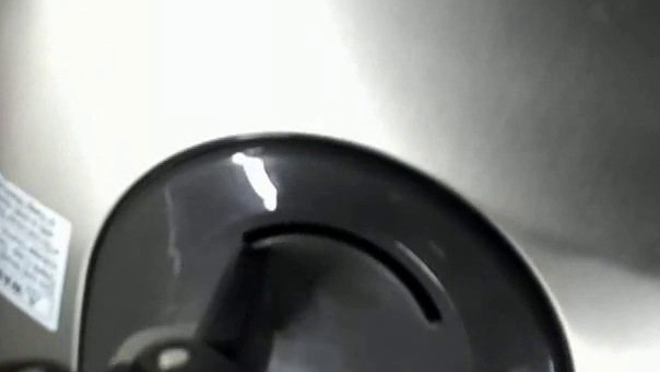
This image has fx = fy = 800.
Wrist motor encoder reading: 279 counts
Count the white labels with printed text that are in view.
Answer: One label
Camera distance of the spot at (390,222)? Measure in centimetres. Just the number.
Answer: 14.7
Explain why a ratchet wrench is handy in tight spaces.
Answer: It can turn a fastener with short back-and-forth swings without being lifted off and repositioned.
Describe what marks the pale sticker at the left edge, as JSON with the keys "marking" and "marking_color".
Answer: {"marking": "lines of small printed text", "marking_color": "dark"}
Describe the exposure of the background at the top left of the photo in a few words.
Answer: Overexposed, washed out to white
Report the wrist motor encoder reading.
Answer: 279 counts
